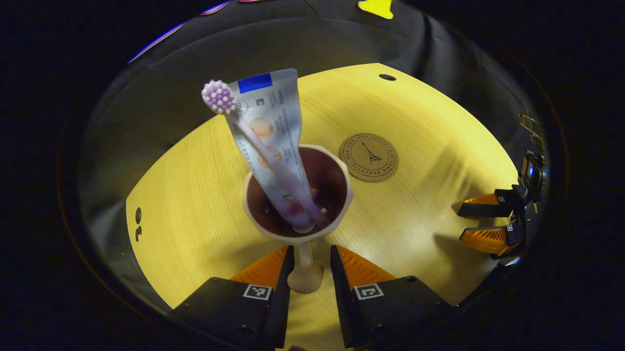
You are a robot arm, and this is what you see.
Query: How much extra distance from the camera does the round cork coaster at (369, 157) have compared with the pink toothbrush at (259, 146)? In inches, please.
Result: 5.3 inches farther.
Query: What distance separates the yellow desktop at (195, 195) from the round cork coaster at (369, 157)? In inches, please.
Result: About 11.4 inches.
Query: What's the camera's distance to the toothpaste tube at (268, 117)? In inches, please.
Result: Depth: 2.9 inches.
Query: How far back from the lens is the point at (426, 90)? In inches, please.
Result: The camera is 11.5 inches from the point at (426, 90).
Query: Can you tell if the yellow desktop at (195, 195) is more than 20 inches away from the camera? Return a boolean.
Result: False
